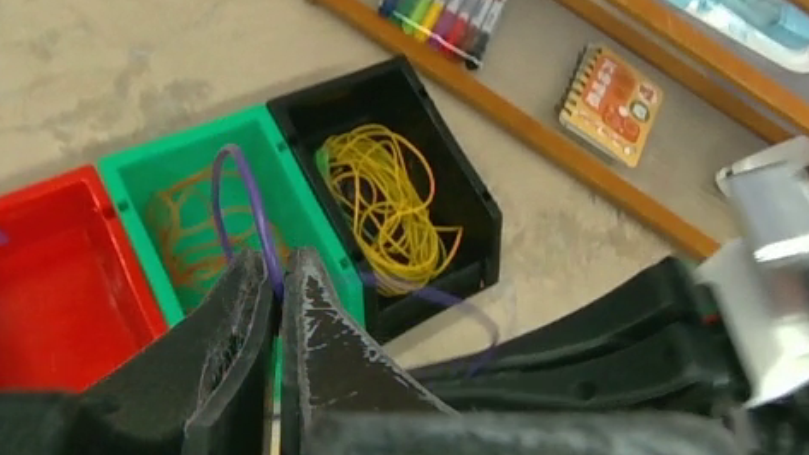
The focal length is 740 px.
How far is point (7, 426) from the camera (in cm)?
3.2
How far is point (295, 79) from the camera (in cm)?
61.7
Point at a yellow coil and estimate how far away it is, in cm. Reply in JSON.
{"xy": [402, 240], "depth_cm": 55.7}
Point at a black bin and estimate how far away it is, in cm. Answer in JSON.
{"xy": [377, 94], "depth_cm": 56.9}
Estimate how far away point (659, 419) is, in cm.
3.3
